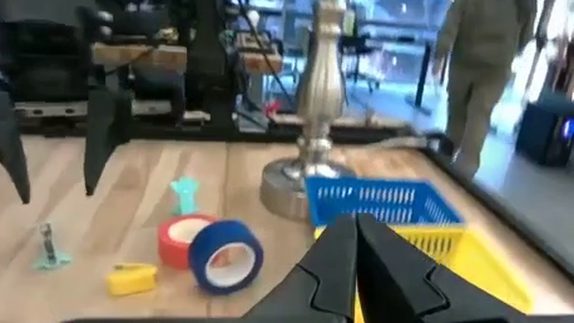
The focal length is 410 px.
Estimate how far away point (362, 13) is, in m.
4.423
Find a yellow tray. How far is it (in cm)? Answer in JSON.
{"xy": [453, 244], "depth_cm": 39.1}
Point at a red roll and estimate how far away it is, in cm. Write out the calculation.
Position in the image: (182, 228)
Edge pixels: (164, 264), (192, 215)
Span in pixels = √((192 - 164)² + (264 - 215)²) = 56 px
Real span ≈ 5.7 cm
Depth = focal length × real span / span in pixels = 410 × 5.7 / 56 = 41.7 cm
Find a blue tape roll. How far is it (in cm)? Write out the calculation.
Position in the image: (227, 234)
Edge pixels: (209, 224), (241, 288)
Span in pixels = √((241 - 209)² + (288 - 224)²) = 72 px
Real span ≈ 6.4 cm
Depth = focal length × real span / span in pixels = 410 × 6.4 / 72 = 36.4 cm
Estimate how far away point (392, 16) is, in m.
4.430
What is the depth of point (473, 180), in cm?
62.5
